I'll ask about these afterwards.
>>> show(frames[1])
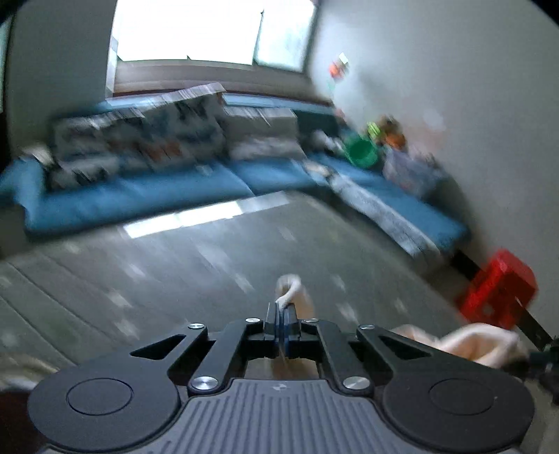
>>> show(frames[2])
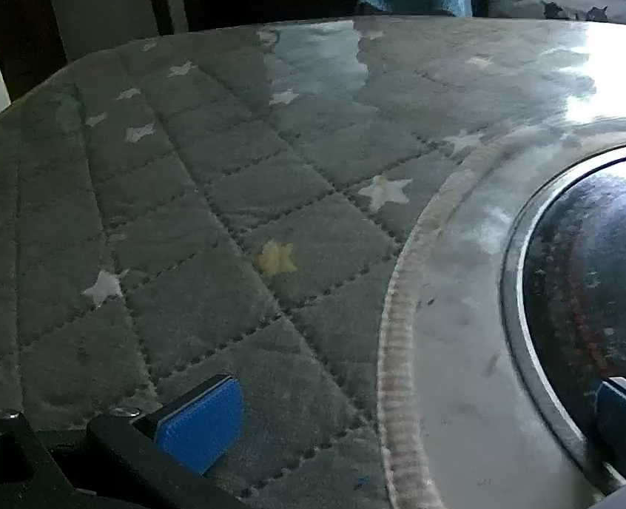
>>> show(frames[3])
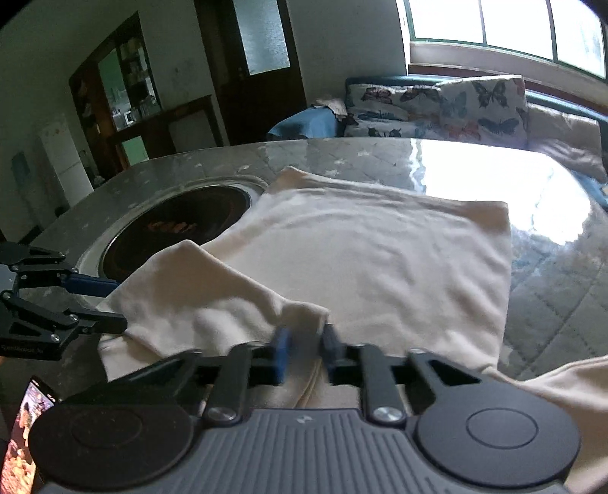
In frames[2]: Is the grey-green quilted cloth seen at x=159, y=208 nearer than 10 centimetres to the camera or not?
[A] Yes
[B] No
B
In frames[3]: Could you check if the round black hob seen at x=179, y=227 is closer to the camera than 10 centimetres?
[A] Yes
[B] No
B
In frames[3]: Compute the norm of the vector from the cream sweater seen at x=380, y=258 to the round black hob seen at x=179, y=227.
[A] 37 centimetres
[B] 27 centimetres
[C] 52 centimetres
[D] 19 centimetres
B
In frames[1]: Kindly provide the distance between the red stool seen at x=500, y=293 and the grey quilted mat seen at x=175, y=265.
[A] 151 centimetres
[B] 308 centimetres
A
